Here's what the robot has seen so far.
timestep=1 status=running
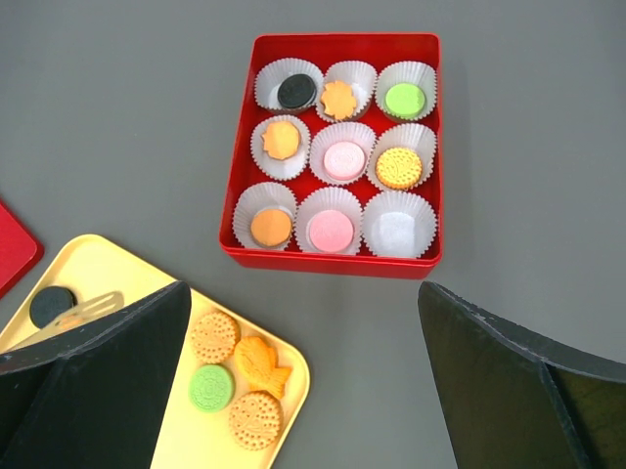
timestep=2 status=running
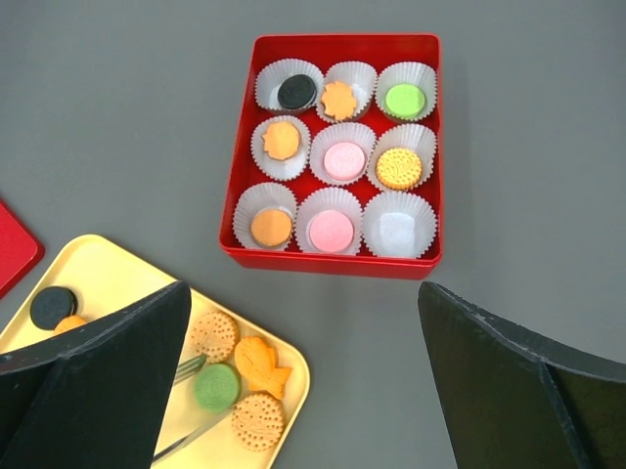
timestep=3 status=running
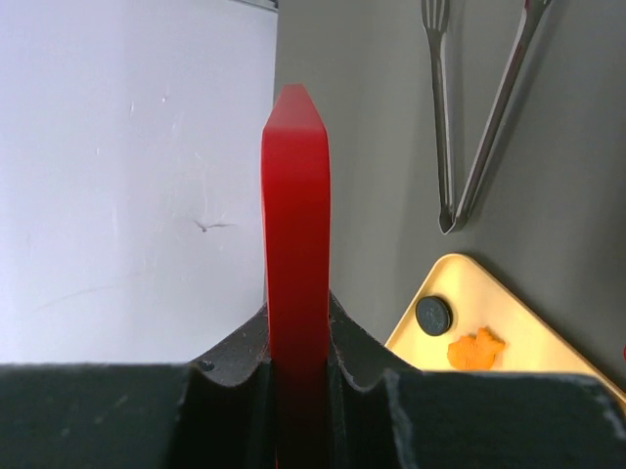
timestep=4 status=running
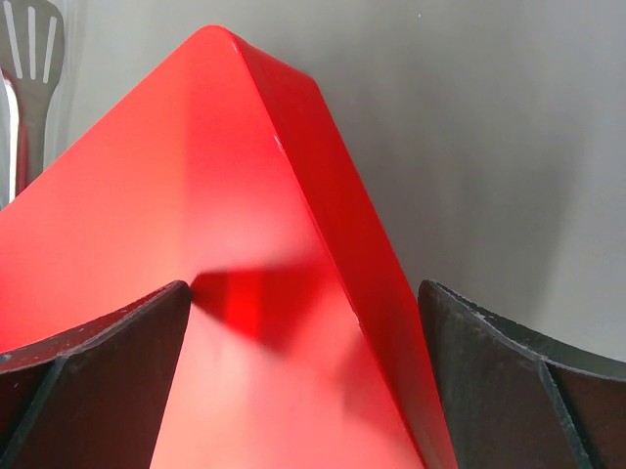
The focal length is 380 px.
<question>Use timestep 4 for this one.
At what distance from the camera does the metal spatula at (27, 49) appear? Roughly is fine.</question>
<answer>26 centimeters</answer>
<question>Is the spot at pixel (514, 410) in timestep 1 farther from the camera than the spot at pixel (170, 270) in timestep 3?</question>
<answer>no</answer>
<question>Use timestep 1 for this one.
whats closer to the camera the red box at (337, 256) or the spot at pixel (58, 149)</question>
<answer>the red box at (337, 256)</answer>
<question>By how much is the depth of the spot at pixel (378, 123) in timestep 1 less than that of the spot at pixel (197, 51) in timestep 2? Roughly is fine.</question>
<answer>7 centimeters</answer>
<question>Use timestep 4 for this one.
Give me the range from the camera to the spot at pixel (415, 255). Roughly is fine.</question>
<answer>18 centimeters</answer>
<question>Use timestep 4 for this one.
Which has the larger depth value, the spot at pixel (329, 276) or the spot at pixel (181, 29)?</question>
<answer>the spot at pixel (181, 29)</answer>
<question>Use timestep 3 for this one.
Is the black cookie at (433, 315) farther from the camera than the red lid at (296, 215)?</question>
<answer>yes</answer>
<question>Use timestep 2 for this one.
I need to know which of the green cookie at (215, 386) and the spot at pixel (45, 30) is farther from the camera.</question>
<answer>the spot at pixel (45, 30)</answer>
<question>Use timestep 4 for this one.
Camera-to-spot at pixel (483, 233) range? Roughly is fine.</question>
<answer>16 centimeters</answer>
